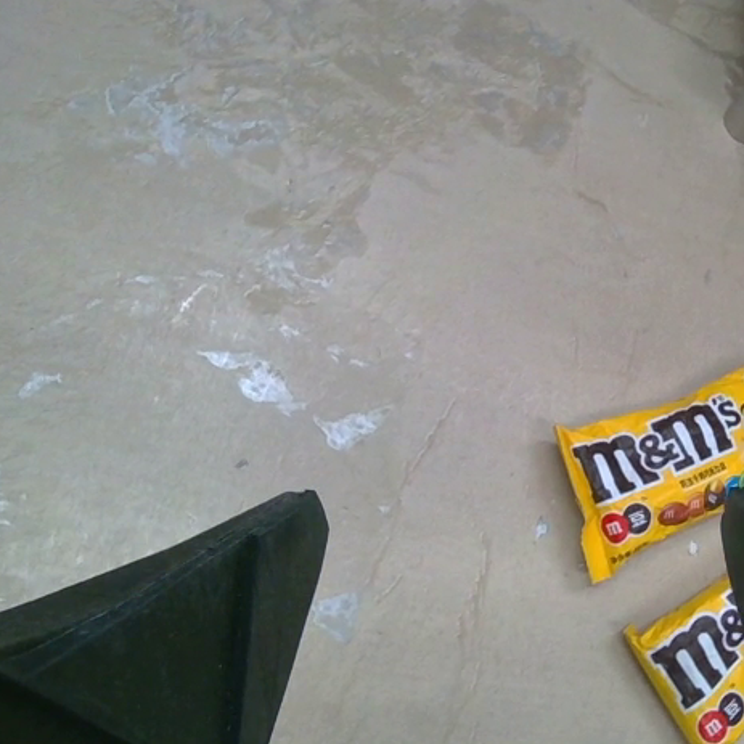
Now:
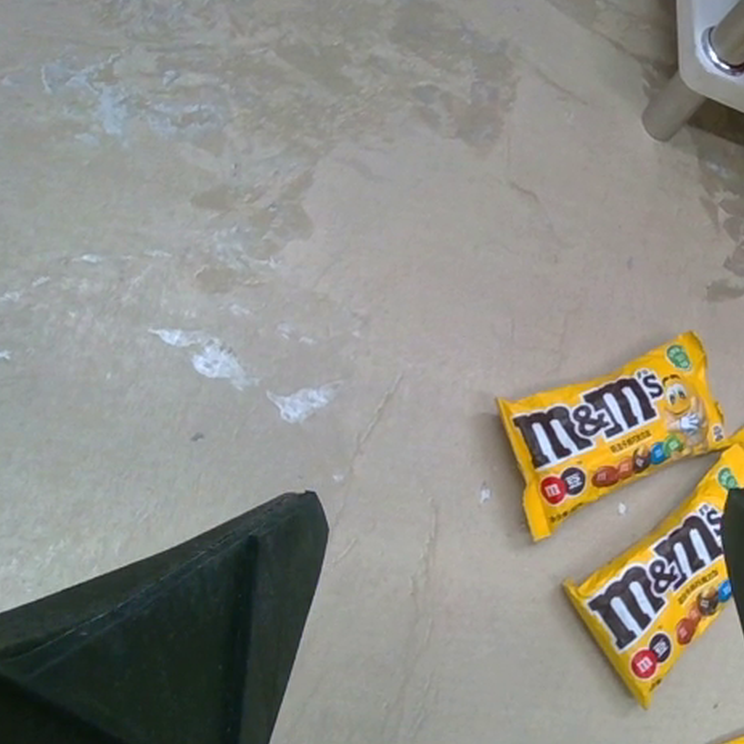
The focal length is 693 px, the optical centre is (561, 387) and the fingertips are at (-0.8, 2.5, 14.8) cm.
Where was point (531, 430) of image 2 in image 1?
[593, 461]
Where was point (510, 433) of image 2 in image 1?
[569, 464]
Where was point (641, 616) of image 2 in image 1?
[711, 672]
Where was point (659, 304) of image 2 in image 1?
[740, 322]
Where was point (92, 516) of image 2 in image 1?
[133, 545]
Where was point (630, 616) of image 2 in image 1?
[698, 672]
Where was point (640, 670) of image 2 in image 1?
[708, 734]
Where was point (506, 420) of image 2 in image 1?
[566, 450]
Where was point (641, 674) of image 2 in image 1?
[710, 738]
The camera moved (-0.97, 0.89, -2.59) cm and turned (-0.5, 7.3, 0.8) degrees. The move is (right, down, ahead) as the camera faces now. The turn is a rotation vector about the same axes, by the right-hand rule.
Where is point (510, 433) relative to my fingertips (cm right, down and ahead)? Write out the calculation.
In image 1: (569, 464)
Lens distortion: small
Without the rotation = (569, 464) rotated by (0.5, -7.3, -0.8) degrees = (481, 459)
Shift in x = 481 - 510 = -29 px
Pixels from centre = 481 - 561 = -80 px
Depth = (focal length * move right - pixels from centre * move ahead) / shift = (693 * (-0.97) - (-80) * (-2.59)) / (-29) = (-672.21 - 207.2) / (-29) = -879.41 / (-29) = 30.3 cm
Right of the camera = (x - centre x) * depth / focal length = (510 - 561) * 30.3 / 693 = -2.2 cm
Down from the camera = (y - centre y) * depth / focal length = (433 - 387) * 30.3 / 693 = 2.0 cm
Offset = (right, down, depth) - fingertips = (-2.2, 2.0, 30.3) - (-0.8, 2.5, 14.8) = (-1.4, -0.5, 15.5) cm
Is that point where the fingertips would close? no
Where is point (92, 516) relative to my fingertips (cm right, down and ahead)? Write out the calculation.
In image 1: (133, 545)
Lens distortion: small
Without the rotation = (133, 545) rotated by (0.5, -7.3, -0.8) degrees = (3, 560)
Shift in x = 3 - 92 = -89 px
Pixels from centre = 3 - 561 = -558 px
Depth = (focal length * move right - pixels from centre * move ahead) / shift = (693 * (-0.97) - (-558) * (-2.59)) / (-89) = (-672.21 - 1445.22) / (-89) = -2117.43 / (-89) = 23.8 cm
Right of the camera ≈ -16.3 cm
Down from the camera ≈ 4.5 cm
Offset = (right, down, depth) - fingertips = (-16.3, 4.5, 23.8) - (-0.8, 2.5, 14.8) = (-15.5, 2.0, 9.0) cm
Is that point where the fingertips would close? no
